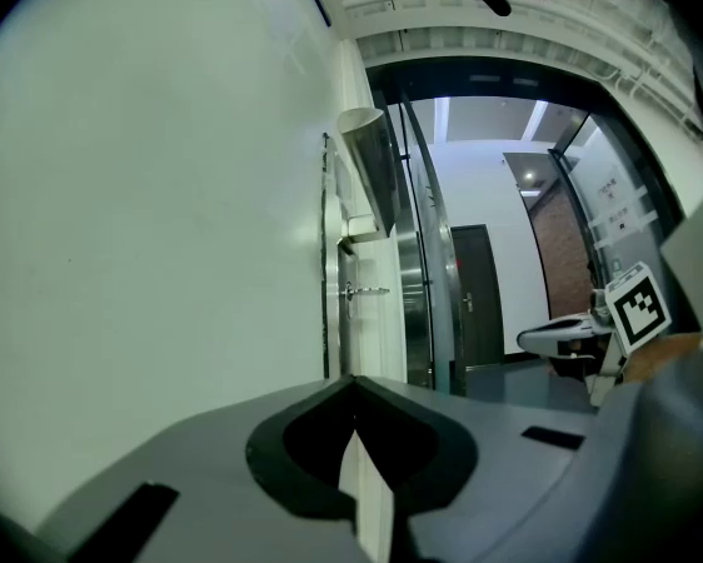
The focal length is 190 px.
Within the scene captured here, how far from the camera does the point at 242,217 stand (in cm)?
8.5

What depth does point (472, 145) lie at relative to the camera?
3.10 m

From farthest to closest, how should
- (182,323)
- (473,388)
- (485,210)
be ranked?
(485,210), (473,388), (182,323)

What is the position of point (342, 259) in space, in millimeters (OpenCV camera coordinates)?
(-9, -21, 183)

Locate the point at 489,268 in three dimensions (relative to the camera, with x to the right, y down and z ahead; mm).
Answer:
(2270, -213, 2701)

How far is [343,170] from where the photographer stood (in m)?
0.23

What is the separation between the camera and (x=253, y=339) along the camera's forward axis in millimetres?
85

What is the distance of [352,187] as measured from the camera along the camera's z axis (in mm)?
264

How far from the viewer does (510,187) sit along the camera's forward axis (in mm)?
2761

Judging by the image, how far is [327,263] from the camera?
168 millimetres

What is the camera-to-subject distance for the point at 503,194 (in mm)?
2792

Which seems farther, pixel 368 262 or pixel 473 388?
pixel 473 388

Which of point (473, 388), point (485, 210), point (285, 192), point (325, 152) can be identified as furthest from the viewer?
point (485, 210)

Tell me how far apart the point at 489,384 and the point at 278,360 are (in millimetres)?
3054

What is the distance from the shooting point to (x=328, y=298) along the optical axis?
16.3cm

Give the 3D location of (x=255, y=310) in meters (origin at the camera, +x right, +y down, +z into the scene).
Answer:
(-0.048, 0.015, 0.089)

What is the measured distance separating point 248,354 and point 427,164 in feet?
2.65

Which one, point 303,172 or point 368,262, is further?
point 368,262

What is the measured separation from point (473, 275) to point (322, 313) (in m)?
3.31

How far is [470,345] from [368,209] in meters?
3.17

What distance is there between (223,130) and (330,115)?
0.24 m

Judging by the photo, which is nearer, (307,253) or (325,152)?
(307,253)

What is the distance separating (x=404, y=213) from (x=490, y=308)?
9.725ft
